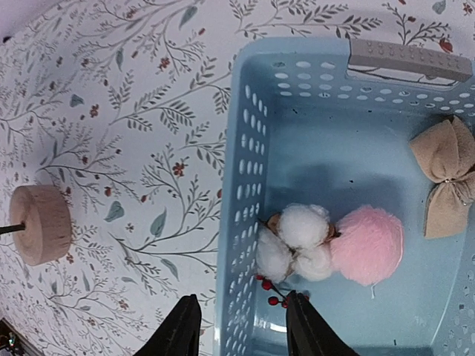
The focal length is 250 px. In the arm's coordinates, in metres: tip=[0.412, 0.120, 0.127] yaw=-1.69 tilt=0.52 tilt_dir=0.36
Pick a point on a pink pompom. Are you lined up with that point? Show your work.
Pink pompom: pixel (367, 252)
Going straight down, the gripper lands at: (273, 249)
Offset right in the picture ~ 0.067 m
Offset up in the picture ~ 0.000 m
Picture right, in the arm's axes = (cos(yaw), sin(yaw)) = (cos(-1.69), sin(-1.69)) = (-0.119, -0.993)
Picture up, in the arm's axes = (-sin(yaw), cos(yaw)) = (0.993, -0.119)
Move = offset right * picture right + offset up * picture up = 0.067 * (-0.119, -0.993) + 0.000 * (0.993, -0.119) = (-0.008, -0.067) m
Goal = tip + move = (0.412, 0.120) + (-0.008, -0.067) = (0.404, 0.053) m
Distance to move = sqrt((-0.008)**2 + (-0.067)**2) = 0.067 m
Lined up (within 0.02 m)? 0.067 >= 0.02, so no
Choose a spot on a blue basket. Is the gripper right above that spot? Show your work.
Blue basket: pixel (319, 135)
Going straight down, the gripper lands at: (273, 249)
Offset right in the picture ~ 0.038 m
Offset up in the picture ~ 0.086 m
Picture right, in the arm's axes = (cos(yaw), sin(yaw)) = (cos(-1.69), sin(-1.69)) = (-0.119, -0.993)
Picture up, in the arm's axes = (-sin(yaw), cos(yaw)) = (0.993, -0.119)
Move = offset right * picture right + offset up * picture up = 0.038 * (-0.119, -0.993) + 0.086 * (0.993, -0.119) = (0.081, -0.048) m
Goal = tip + move = (0.412, 0.120) + (0.081, -0.048) = (0.493, 0.072) m
Distance to move = sqrt(0.081**2 + (-0.048)**2) = 0.094 m
Lined up (within 0.02 m)? 0.094 >= 0.02, so no
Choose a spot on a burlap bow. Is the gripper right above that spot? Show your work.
Burlap bow: pixel (444, 148)
Going straight down, the gripper lands at: (273, 249)
Offset right in the picture ~ 0.141 m
Offset up in the picture ~ 0.070 m
Picture right, in the arm's axes = (cos(yaw), sin(yaw)) = (cos(-1.69), sin(-1.69)) = (-0.119, -0.993)
Picture up, in the arm's axes = (-sin(yaw), cos(yaw)) = (0.993, -0.119)
Move = offset right * picture right + offset up * picture up = 0.141 * (-0.119, -0.993) + 0.070 * (0.993, -0.119) = (0.053, -0.148) m
Goal = tip + move = (0.412, 0.120) + (0.053, -0.148) = (0.465, -0.028) m
Distance to move = sqrt(0.053**2 + (-0.148)**2) = 0.157 m
Lined up (within 0.02 m)? 0.157 >= 0.02, so no
